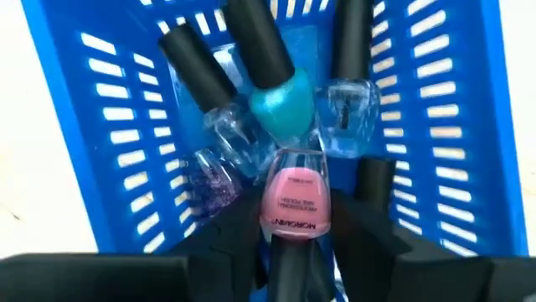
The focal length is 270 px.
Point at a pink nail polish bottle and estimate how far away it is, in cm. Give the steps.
Pixel: (296, 202)
Opposite edges: (295, 149), (295, 238)
Size in the image = 238 - 149 = 89 px
Actual size ≈ 3.1 cm
Distance from the camera = focal length * actual size / size in the image = 270 * 3.1 / 89 = 9.4 cm
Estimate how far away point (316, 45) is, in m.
0.122
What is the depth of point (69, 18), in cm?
7.1
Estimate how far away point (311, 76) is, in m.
0.123
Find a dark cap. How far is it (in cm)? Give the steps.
Pixel: (211, 87)
Opposite edges: (172, 29), (223, 106)
Size in the image = sqrt((223 - 172)^2 + (106 - 29)^2) = 92 px
Actual size ≈ 3.2 cm
Distance from the camera = focal length * actual size / size in the image = 270 * 3.2 / 92 = 9.4 cm
